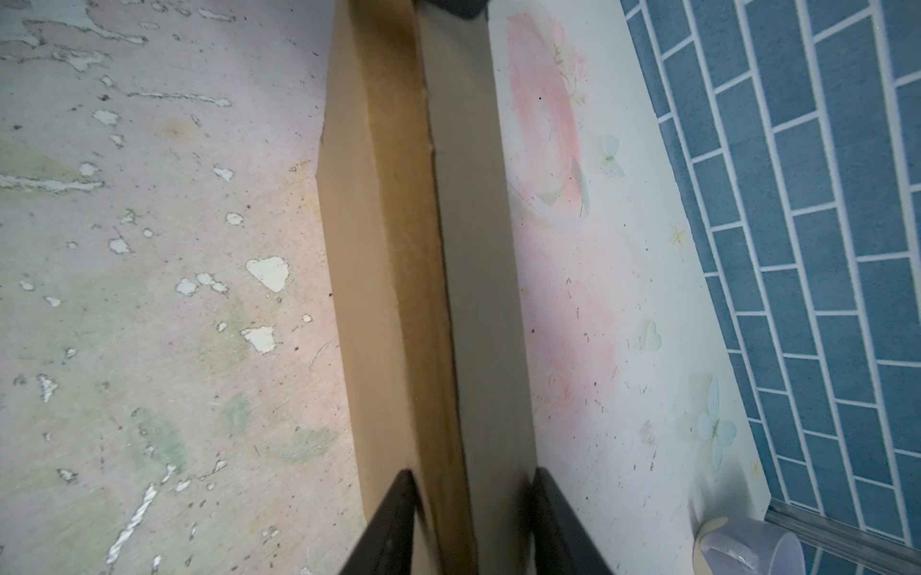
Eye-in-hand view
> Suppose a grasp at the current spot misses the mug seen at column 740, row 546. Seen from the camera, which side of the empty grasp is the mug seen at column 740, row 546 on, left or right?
right
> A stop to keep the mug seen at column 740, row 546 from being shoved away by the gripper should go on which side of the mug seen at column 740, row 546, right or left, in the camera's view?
right
